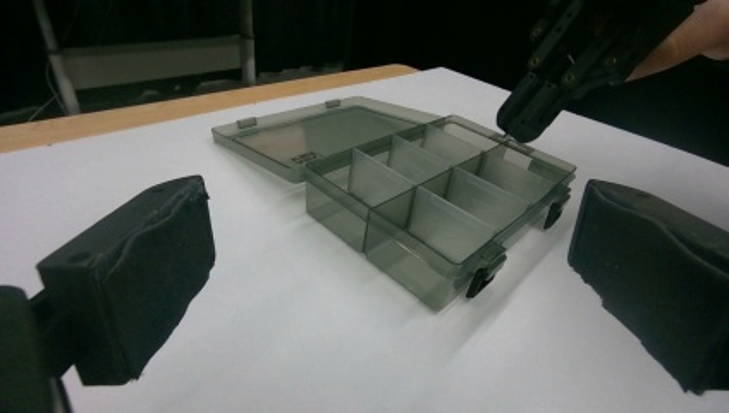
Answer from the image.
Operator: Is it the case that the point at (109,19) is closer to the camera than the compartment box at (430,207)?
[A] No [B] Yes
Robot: A
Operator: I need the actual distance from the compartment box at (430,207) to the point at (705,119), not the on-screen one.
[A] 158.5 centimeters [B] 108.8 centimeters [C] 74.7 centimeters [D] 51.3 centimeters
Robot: C
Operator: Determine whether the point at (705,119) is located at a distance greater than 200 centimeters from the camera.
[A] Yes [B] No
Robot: B
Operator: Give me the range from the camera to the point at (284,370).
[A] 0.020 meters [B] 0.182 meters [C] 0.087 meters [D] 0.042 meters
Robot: B
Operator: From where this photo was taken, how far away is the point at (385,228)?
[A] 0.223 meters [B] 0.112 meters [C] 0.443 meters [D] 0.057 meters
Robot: A
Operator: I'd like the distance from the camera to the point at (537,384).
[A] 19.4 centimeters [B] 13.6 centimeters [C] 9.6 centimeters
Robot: A
